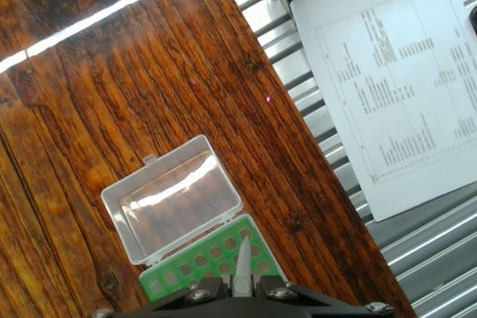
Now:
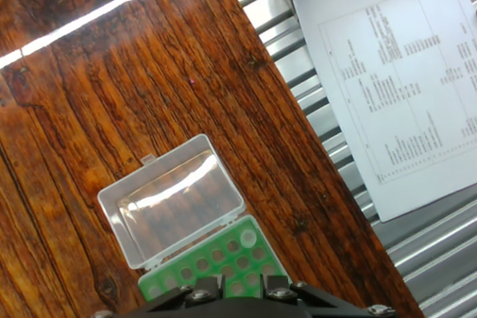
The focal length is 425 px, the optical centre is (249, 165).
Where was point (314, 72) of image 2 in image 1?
[310, 74]
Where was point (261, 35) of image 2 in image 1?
[259, 38]
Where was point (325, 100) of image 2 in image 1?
[321, 102]
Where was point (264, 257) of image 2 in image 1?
[261, 254]
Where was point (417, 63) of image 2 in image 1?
[411, 66]
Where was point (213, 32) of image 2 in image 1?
[213, 36]
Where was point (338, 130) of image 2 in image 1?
[334, 131]
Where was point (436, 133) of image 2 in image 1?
[430, 134]
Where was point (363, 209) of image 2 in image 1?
[357, 208]
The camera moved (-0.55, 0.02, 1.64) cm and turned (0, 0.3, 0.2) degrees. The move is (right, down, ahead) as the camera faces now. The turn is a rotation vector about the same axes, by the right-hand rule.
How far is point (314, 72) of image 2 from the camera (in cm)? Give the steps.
In image 1: (310, 74)
Lens distortion: small
Without the rotation = (310, 74) rotated by (0, -0.3, -0.2) degrees = (307, 74)
Shift in x = 307 - 314 = -7 px, too small to triangulate
Depth ≈ 54.3 cm
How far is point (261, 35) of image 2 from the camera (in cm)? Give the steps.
In image 1: (259, 38)
Lens distortion: small
Without the rotation = (259, 38) rotated by (0, -0.3, -0.2) degrees = (256, 38)
Shift in x = 256 - 261 = -5 px, too small to triangulate
Depth ≈ 54.3 cm
